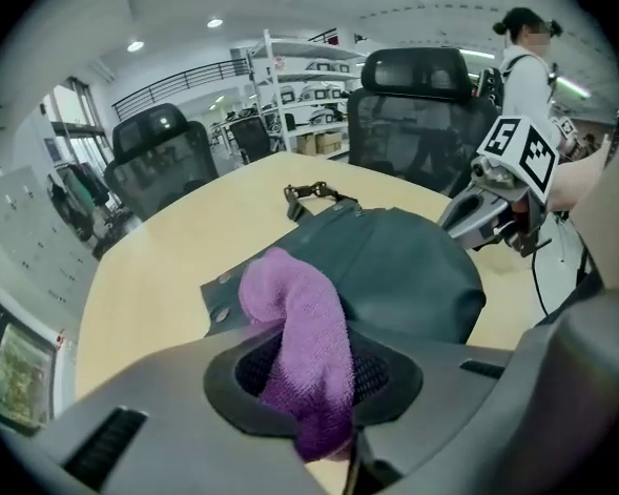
How far is the cloth seen at (306,344) from the point at (399,182)?
(1) 0.460 metres (2) 0.821 metres
Answer: 1
Depth reading at the point at (190,149)?
(1) 0.282 metres (2) 0.557 metres (3) 0.143 metres (4) 1.097 metres
Answer: 2
Depth to the cloth seen at (306,344), please.
(1) 0.075 metres (2) 0.120 metres
Answer: 1
Compare the depth of the point at (428,198) and the point at (220,202). Which is farther?
(1) the point at (428,198) (2) the point at (220,202)
Answer: 2
